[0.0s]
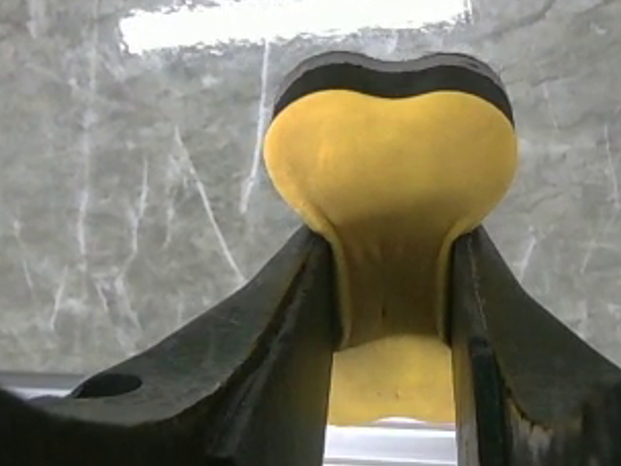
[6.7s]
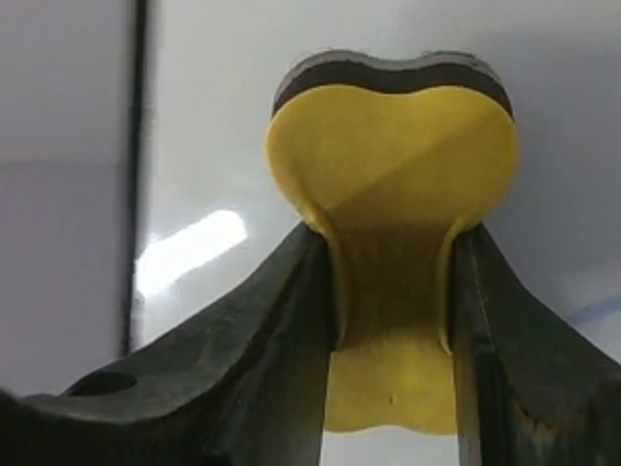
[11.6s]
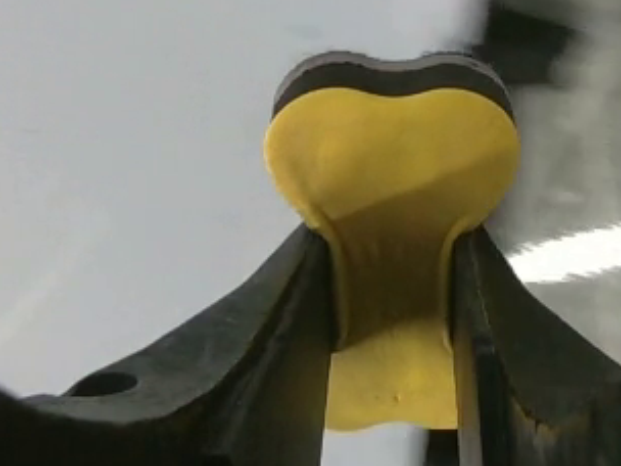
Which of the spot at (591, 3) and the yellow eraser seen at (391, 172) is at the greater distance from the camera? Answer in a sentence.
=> Comparing the spot at (591, 3) with the yellow eraser seen at (391, 172), the object at greater depth is the spot at (591, 3).
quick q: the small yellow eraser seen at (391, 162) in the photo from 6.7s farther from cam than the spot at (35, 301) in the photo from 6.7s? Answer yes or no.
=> No.
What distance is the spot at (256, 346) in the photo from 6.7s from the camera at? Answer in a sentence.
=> The scene depth at the spot at (256, 346) in the photo from 6.7s is 9.2 cm.
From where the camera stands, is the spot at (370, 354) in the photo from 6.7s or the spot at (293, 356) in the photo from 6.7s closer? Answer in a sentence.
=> Looking at the spot at (370, 354) in the photo from 6.7s and the spot at (293, 356) in the photo from 6.7s, the camera sits closer to the spot at (293, 356) in the photo from 6.7s.
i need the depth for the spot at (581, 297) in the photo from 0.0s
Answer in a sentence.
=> The depth of the spot at (581, 297) in the photo from 0.0s is 34.7 cm.
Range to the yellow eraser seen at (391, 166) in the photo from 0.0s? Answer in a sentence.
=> From where the picture was taken, the yellow eraser seen at (391, 166) in the photo from 0.0s is about 12.6 cm away.
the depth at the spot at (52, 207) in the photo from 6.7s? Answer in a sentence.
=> The depth of the spot at (52, 207) in the photo from 6.7s is 73.0 cm.
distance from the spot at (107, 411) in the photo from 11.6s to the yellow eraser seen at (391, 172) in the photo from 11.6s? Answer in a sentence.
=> The yellow eraser seen at (391, 172) in the photo from 11.6s lies at a distance from the spot at (107, 411) in the photo from 11.6s of about 6.6 cm.
